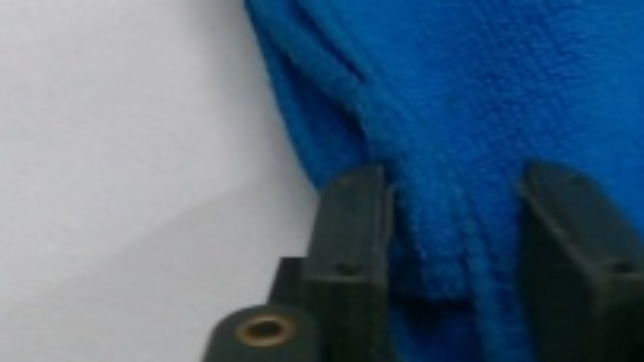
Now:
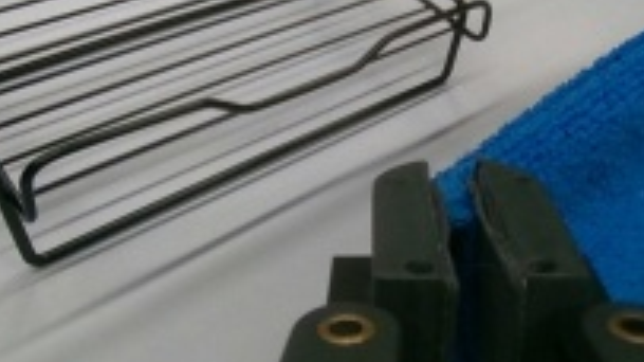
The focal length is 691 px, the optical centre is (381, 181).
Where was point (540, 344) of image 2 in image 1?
on the gripper
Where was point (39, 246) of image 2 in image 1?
out of view
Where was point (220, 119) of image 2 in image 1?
out of view
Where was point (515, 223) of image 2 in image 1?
on the gripper
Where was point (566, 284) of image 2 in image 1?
on the gripper
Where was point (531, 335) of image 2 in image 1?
on the gripper
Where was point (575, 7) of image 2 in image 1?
out of view
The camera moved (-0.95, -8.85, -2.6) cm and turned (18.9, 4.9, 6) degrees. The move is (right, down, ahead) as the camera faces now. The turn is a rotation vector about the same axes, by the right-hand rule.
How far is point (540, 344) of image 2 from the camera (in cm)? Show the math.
Match in image 1: it moves with the camera, so can't triangulate
Depth by eye ≈ 7.7 cm
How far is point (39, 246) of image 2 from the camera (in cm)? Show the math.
Match in image 1: out of view, so can't triangulate
Depth by eye ≈ 23.9 cm
